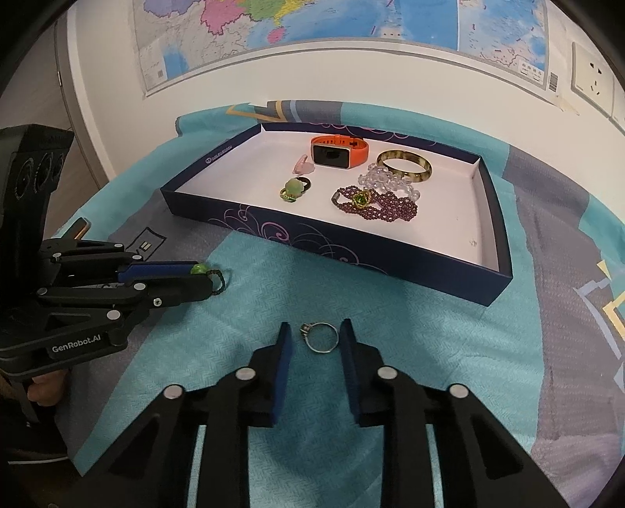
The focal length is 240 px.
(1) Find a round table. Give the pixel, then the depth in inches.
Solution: Not found.
(2) What's the depth of the spot at (191, 399) in this frame?
Solution: 2.6 inches.
